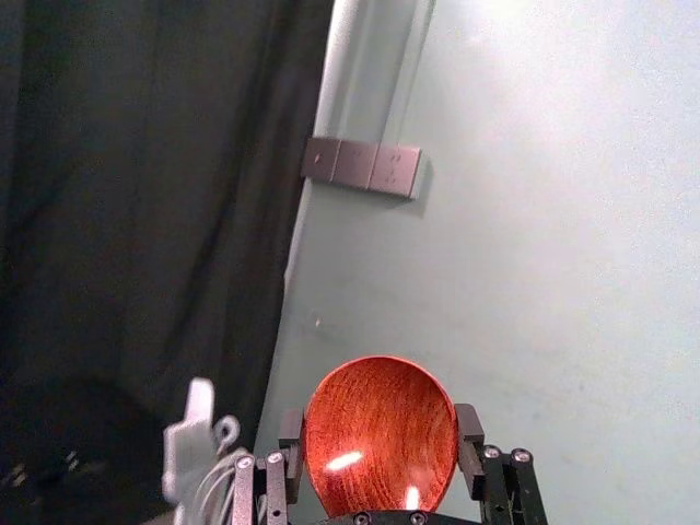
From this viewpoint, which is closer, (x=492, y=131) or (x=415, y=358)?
(x=492, y=131)

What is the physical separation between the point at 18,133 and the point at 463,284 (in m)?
0.720

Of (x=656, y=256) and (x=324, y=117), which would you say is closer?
(x=656, y=256)

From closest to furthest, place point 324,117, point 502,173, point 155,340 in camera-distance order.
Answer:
point 502,173 → point 155,340 → point 324,117

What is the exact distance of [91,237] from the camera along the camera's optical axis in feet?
2.373

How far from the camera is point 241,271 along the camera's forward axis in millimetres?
884

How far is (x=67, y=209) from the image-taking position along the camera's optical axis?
691 mm

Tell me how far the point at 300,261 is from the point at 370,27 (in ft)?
1.640

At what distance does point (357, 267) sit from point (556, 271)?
1.179 feet

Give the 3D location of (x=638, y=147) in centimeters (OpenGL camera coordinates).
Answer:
(41.7, 16.8, -61.5)

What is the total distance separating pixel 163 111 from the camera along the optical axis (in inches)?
28.85

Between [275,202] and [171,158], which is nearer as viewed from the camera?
[171,158]

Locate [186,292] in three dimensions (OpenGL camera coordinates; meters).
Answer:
(-0.318, -0.057, -0.841)

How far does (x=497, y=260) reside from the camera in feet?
2.342

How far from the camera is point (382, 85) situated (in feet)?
2.767

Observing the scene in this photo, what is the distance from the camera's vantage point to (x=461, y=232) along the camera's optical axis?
2.452ft

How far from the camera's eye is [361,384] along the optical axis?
0.556 feet

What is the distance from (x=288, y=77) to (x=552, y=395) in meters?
0.741

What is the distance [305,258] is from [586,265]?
53.0 centimetres

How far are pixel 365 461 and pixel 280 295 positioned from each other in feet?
2.533

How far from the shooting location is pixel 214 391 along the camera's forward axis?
0.913 metres

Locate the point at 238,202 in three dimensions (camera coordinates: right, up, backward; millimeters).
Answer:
(-218, 121, -855)

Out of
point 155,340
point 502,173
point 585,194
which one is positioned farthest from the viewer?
point 155,340
